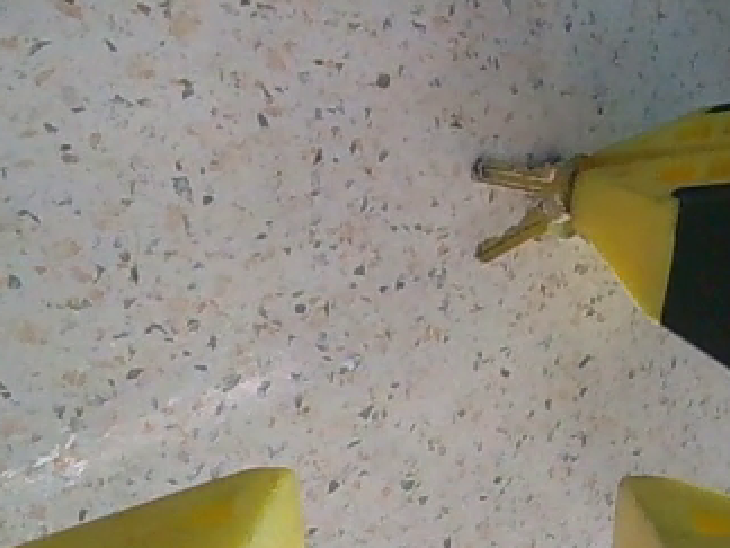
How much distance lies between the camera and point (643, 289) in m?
0.21

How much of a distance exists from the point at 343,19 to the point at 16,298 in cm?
8.2

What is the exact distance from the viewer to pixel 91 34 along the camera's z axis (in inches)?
5.88

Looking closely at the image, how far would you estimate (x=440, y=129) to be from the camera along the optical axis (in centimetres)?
20.1

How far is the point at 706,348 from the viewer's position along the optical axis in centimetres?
20.7

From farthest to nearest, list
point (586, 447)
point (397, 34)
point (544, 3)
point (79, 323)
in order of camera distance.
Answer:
point (586, 447), point (544, 3), point (397, 34), point (79, 323)

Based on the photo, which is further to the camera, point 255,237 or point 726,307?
point 726,307

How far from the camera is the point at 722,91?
0.892 ft

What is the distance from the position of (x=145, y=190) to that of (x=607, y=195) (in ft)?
0.36

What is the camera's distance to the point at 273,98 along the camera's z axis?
0.568 feet

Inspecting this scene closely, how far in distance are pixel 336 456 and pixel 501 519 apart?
65 mm

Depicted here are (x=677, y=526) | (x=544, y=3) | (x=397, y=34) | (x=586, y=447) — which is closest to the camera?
(x=677, y=526)

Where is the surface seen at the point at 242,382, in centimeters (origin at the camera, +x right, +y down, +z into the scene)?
(-2.4, 2.2, 18.3)

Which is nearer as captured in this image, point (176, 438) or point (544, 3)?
point (176, 438)

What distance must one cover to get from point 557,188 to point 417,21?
61 millimetres

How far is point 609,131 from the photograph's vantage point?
24.0 cm

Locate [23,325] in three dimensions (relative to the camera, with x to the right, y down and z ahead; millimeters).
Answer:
(-57, 8, 154)

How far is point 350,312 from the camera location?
0.20 metres

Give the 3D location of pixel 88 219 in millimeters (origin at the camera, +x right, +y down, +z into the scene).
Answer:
(-48, -10, 157)

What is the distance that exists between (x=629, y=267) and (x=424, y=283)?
0.167 ft

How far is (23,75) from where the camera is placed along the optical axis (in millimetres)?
145

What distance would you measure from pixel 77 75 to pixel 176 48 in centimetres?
1.9

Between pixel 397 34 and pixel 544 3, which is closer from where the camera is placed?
pixel 397 34
